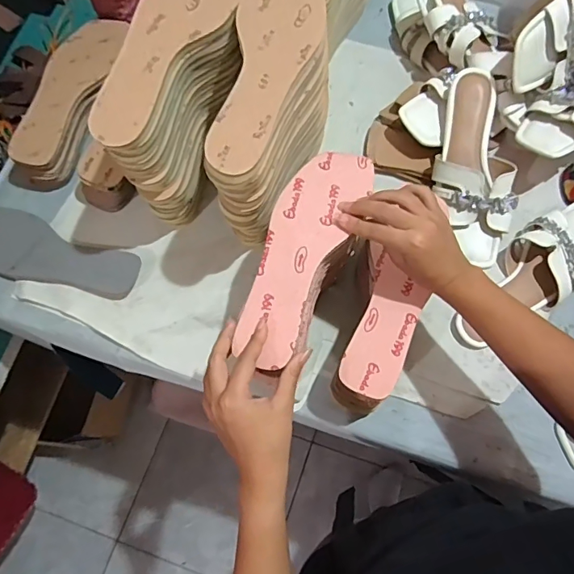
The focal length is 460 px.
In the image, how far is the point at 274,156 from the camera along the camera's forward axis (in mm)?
469

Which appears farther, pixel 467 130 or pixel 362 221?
pixel 467 130

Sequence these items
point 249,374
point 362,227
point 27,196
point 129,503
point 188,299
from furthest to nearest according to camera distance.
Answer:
1. point 129,503
2. point 27,196
3. point 188,299
4. point 362,227
5. point 249,374

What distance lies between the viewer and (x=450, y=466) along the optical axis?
49.8 centimetres

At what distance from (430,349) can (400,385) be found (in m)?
0.06

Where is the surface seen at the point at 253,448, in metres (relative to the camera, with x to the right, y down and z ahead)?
(-0.026, 0.134, 0.374)

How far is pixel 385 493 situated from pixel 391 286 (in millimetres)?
859

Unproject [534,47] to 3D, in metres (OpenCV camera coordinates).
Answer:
(0.290, -0.277, 0.539)

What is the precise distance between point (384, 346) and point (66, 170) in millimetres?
482

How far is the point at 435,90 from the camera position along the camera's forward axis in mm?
614

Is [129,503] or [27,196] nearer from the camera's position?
[27,196]

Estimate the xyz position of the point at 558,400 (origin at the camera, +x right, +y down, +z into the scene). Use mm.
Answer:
(227, 95, 364)

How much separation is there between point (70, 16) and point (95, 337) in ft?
2.33

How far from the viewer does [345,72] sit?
0.72 metres

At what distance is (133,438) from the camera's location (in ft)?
4.13

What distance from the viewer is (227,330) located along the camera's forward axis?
421 mm

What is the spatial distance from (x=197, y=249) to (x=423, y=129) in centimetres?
33.3

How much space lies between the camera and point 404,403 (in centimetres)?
52.7

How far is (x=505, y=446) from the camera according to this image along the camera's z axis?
493 mm

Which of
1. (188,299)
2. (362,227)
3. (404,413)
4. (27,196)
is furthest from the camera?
(27,196)

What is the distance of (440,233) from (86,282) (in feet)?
1.43

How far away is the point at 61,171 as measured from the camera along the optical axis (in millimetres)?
644

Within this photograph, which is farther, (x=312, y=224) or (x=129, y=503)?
(x=129, y=503)
